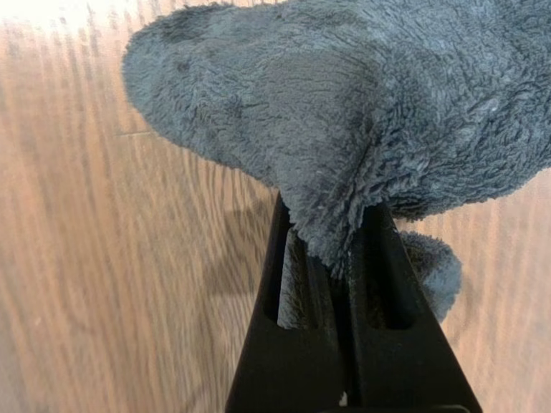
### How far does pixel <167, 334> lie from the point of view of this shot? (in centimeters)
32.2 centimeters

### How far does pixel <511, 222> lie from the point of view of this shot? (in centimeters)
27.8 centimeters

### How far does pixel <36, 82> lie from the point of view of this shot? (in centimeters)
27.1 centimeters

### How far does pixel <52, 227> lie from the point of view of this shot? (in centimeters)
30.1 centimeters

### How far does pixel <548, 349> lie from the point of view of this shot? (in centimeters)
30.6 centimeters

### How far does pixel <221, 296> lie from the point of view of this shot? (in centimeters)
30.9 centimeters

